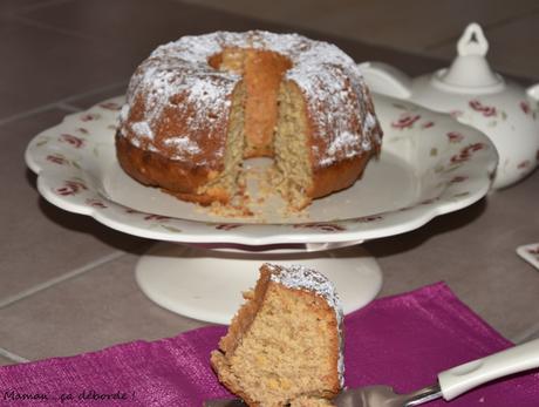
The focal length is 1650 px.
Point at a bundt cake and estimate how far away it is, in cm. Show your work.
Position in the image: (247, 117)
Opposite edges: (121, 117), (374, 115)
Apparent size = sqrt((374 - 121)**2 + (117 - 115)**2) = 253 px
Physical size ~ 18.9 cm
Depth = focal length * physical size / apparent size = 1650 * 18.9 / 253 = 123.3 cm
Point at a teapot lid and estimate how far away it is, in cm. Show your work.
Position in the image: (470, 67)
Opposite edges: (464, 92), (478, 25)
Apparent size = sqrt((478 - 464)**2 + (92 - 25)**2) = 68 px
Physical size ~ 5.8 cm
Depth = focal length * physical size / apparent size = 1650 * 5.8 / 68 = 140.7 cm
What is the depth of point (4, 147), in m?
1.481
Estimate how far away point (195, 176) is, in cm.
120.1
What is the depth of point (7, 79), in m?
1.665
